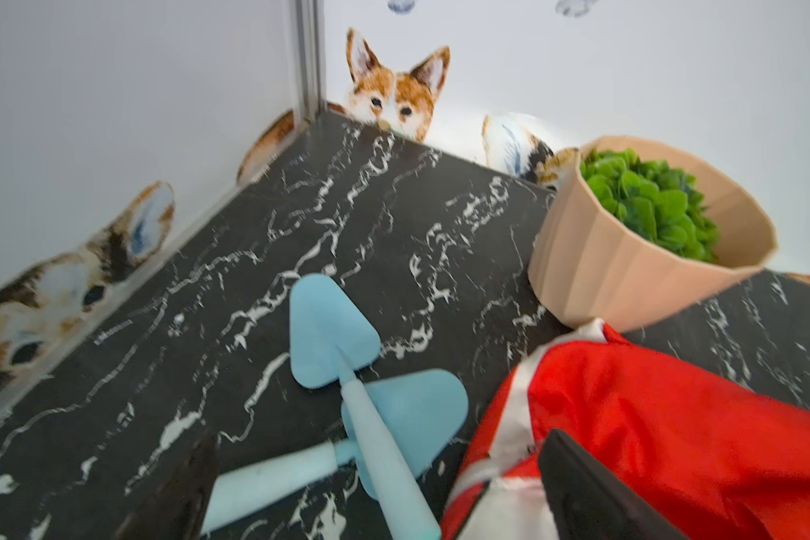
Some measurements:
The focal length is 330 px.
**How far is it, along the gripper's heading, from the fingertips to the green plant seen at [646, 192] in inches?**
6.5 in

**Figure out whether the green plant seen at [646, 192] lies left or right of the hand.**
right

